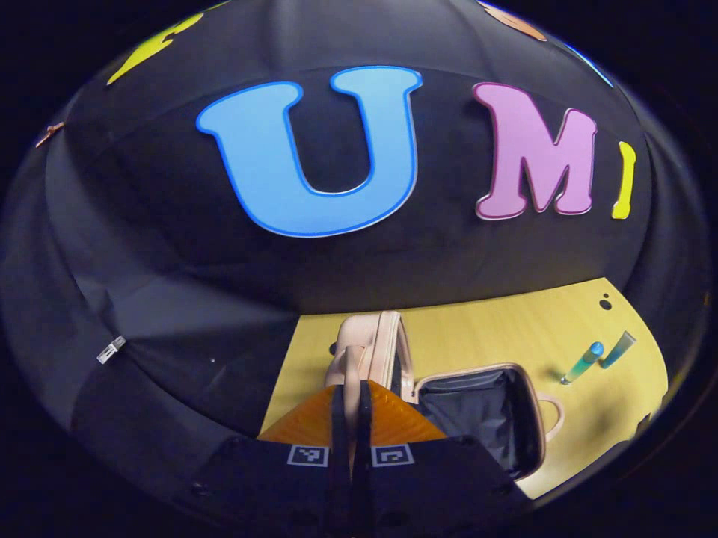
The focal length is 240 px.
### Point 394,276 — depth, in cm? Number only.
51.5

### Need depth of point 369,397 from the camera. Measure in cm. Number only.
11.0

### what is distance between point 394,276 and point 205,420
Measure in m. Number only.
0.681

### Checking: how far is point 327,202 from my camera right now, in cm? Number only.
37.1

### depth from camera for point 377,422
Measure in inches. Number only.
3.4

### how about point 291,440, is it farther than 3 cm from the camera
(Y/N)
Y.

